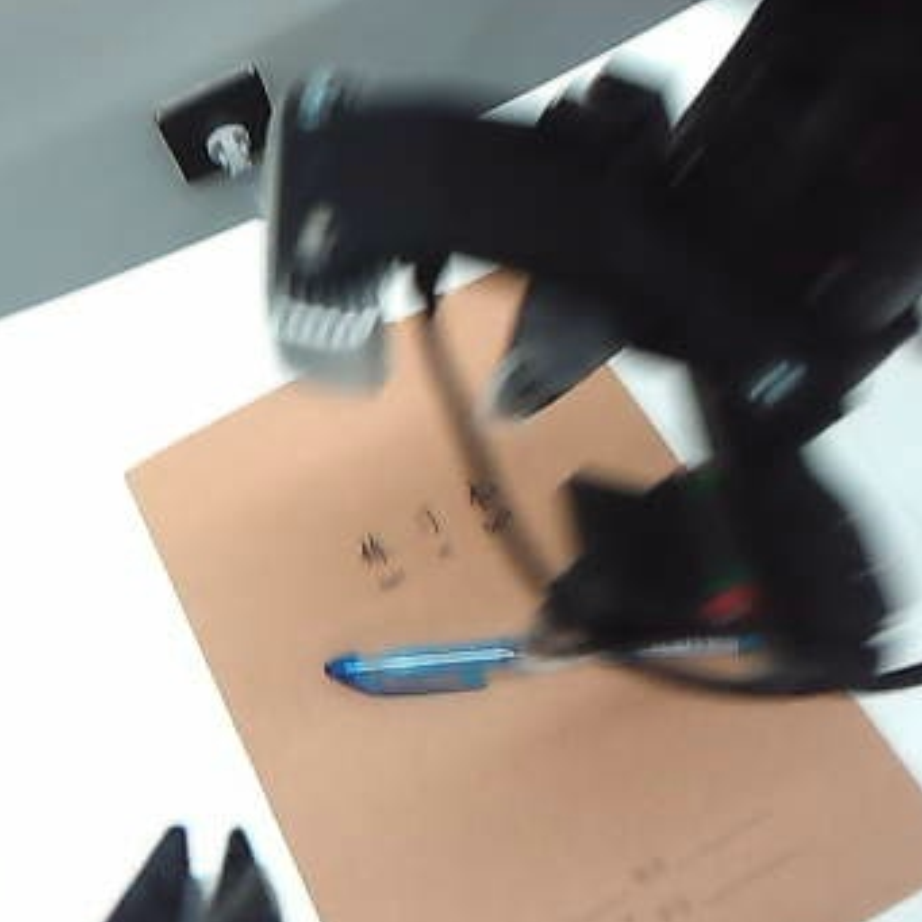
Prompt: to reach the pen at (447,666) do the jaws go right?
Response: yes

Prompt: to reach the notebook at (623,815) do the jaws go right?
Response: yes

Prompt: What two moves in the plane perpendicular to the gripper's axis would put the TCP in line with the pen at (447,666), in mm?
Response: Right 49 millimeters, down 201 millimeters.

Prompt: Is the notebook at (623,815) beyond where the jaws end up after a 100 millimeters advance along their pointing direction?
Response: yes

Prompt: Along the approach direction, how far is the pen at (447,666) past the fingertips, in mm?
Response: Approx. 248 millimeters.

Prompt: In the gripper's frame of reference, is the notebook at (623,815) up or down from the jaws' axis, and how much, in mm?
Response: Down 221 millimeters.

